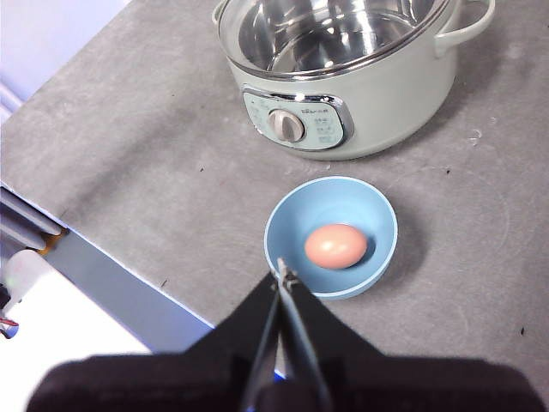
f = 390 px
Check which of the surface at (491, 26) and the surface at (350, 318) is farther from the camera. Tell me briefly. The surface at (491, 26), by depth.
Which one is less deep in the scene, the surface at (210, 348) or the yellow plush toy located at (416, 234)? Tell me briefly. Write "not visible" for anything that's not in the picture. not visible
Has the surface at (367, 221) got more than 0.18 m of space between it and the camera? yep
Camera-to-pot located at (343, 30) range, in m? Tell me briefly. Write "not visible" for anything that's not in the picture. The camera is 0.495 m from the pot located at (343, 30).
